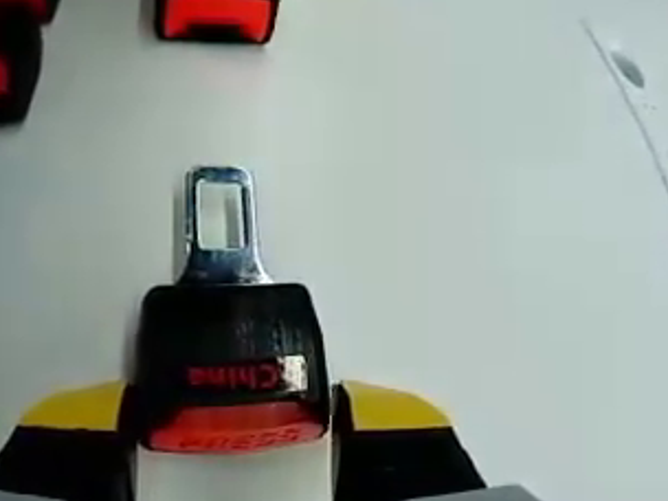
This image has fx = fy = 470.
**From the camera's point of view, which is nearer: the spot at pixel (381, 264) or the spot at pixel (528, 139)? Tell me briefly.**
It looks like the spot at pixel (381, 264) is nearer.

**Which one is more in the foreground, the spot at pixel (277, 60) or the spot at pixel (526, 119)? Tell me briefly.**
The spot at pixel (277, 60) is nearer the lens.

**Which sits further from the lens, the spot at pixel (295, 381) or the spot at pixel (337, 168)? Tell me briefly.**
That's the spot at pixel (337, 168).

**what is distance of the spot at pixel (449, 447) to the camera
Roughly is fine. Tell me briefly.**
Depth: 9 centimetres.

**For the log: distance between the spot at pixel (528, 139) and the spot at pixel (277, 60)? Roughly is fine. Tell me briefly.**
Straight line: 14 centimetres.

